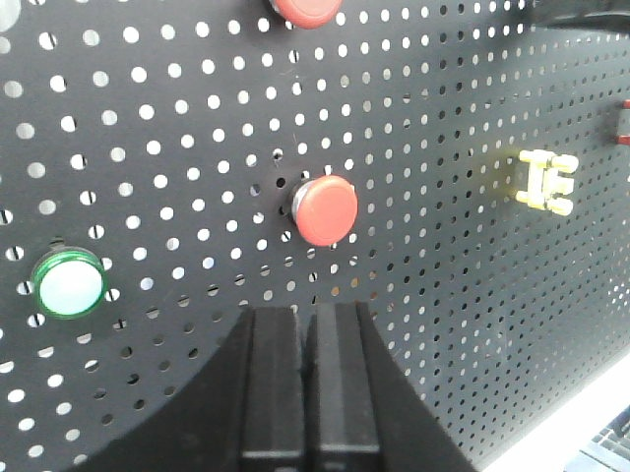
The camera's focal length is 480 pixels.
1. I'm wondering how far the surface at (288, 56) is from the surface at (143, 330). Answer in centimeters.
15.9 cm
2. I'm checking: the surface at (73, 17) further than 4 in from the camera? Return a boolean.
True
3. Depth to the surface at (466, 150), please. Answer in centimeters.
35.4 cm
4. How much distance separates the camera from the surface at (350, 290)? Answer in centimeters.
32.3 cm
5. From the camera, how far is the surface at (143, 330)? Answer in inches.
9.7 in
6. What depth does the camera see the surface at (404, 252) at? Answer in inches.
13.5 in
